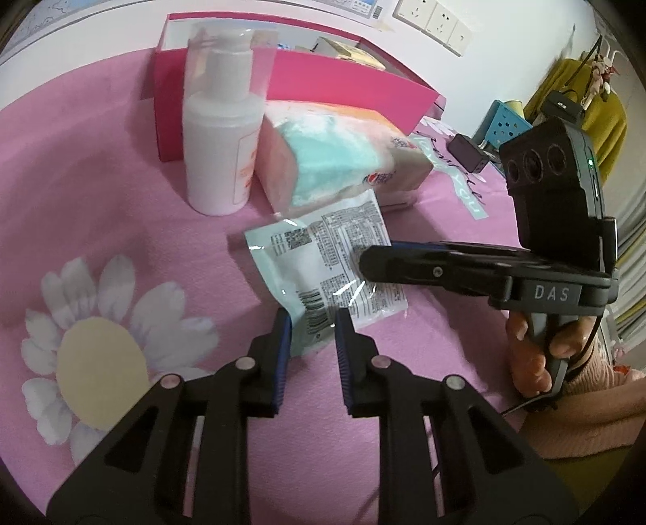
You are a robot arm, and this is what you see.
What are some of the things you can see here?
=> A bottle, a box, soft packs, grippers and a hand
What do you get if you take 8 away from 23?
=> Taking 8 away from 23 leaves 15.
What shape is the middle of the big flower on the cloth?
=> The middle of the flower is round.
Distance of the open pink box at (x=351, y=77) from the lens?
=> 16.2 centimeters.
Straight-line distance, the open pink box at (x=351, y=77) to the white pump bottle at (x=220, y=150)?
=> 13.1 centimeters.
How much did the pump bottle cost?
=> Can't tell from the photo
